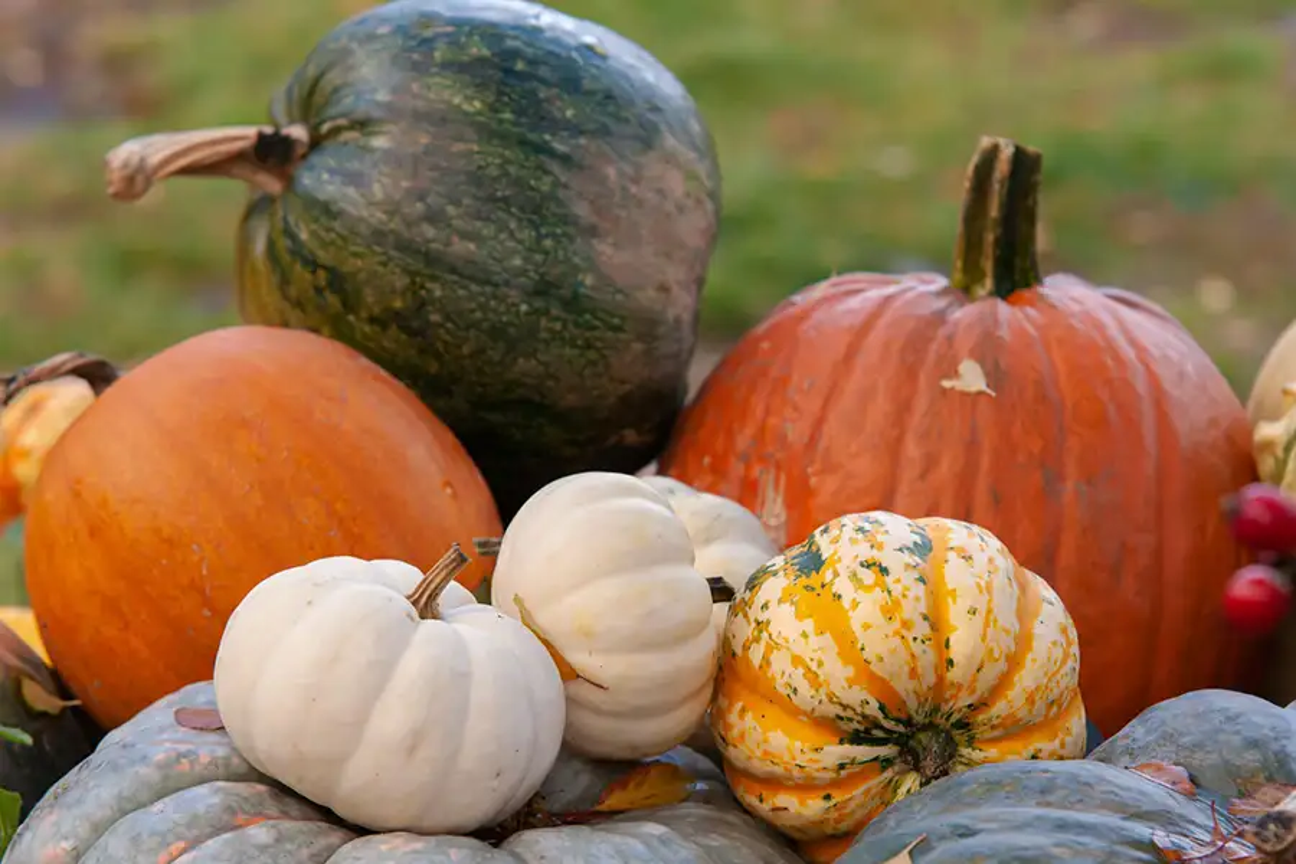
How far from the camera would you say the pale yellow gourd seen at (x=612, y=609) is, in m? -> 0.644 m
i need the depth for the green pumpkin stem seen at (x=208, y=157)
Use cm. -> 81.9 cm
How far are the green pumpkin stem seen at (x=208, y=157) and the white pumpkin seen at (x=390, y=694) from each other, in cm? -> 28.2 cm
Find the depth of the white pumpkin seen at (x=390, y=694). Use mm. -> 613 mm
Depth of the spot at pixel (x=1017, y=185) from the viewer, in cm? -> 85.9 cm
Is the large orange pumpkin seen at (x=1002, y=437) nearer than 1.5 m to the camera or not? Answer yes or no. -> yes
